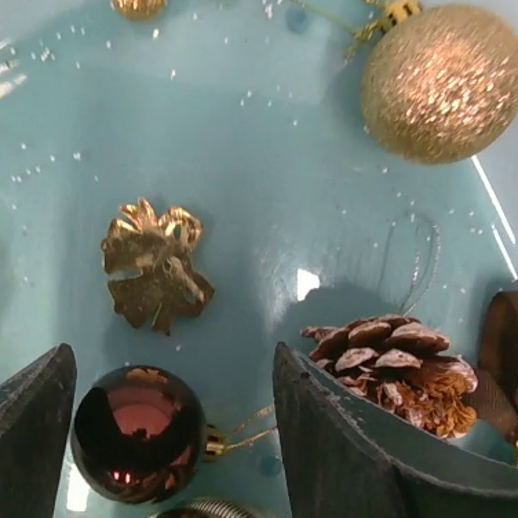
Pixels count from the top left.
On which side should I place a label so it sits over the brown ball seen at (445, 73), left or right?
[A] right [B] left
[A] right
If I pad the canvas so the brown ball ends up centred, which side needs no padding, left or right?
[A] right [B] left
[B] left
